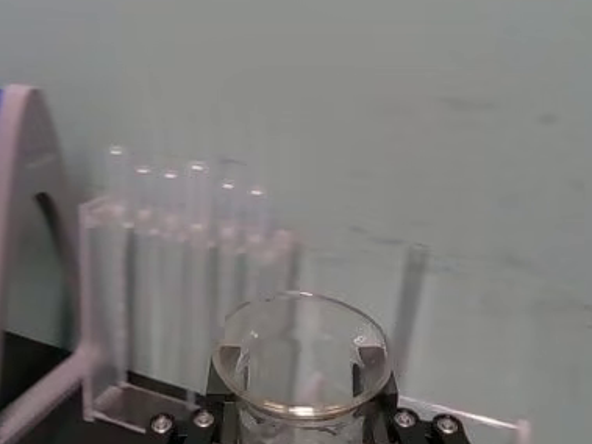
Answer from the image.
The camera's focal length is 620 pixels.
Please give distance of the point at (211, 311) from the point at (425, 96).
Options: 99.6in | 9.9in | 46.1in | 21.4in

9.9in

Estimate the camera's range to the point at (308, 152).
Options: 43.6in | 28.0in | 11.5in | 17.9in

17.9in

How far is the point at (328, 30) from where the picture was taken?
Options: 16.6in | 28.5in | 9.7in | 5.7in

16.6in

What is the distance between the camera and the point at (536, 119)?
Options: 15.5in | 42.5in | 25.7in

15.5in

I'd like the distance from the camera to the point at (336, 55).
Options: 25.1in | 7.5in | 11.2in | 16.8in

16.8in

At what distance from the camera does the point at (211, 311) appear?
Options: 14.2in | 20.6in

20.6in

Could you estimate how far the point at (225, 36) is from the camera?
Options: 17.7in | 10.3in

17.7in

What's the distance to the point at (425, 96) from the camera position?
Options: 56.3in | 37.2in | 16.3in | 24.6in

16.3in

